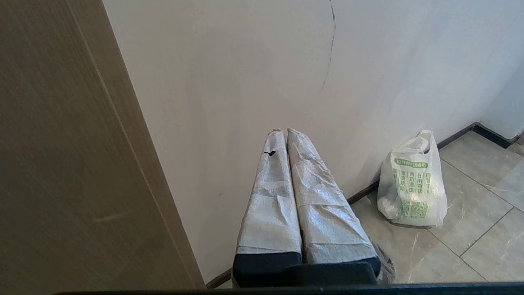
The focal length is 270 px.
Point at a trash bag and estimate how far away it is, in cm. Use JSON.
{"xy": [413, 184], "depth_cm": 97.4}
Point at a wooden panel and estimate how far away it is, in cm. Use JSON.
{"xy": [61, 163], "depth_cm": 17.9}
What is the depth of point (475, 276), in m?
0.897
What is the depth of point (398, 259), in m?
0.932
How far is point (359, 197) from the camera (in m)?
1.103
